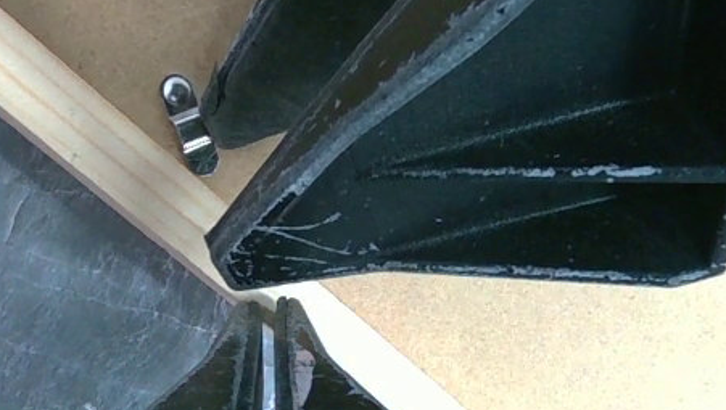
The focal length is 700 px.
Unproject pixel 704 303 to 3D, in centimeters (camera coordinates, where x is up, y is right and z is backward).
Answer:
(-3.0, 10.3, -22.5)

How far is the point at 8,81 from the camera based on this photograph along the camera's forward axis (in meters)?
0.123

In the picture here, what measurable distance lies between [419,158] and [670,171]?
0.032 metres

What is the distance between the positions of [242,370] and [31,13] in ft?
0.283

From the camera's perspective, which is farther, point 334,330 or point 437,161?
point 334,330

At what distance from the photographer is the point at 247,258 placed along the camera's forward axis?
0.376 ft

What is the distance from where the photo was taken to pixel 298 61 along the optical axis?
5.38 inches

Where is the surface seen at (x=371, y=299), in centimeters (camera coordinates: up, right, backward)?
(-2.4, 0.2, -17.3)

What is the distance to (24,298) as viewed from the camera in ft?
0.467

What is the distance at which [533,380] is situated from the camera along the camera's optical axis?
0.197m

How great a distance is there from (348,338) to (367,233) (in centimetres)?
5.9

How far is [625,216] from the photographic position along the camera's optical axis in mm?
112

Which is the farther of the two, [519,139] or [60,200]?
[60,200]

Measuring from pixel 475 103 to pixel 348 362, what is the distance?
88 millimetres

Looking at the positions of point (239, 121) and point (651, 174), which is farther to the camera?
point (239, 121)

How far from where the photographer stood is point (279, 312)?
0.432 feet

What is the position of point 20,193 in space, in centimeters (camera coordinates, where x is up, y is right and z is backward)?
(0.3, -7.4, -14.2)

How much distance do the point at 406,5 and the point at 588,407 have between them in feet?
0.513

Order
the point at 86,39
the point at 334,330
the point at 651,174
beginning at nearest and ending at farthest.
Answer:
1. the point at 651,174
2. the point at 86,39
3. the point at 334,330

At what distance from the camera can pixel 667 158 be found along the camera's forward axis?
9.5 cm

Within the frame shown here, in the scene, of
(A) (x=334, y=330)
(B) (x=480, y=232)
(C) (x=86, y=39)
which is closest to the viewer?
(B) (x=480, y=232)

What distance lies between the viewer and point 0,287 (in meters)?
0.140

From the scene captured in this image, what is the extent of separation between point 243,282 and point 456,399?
8.9 centimetres
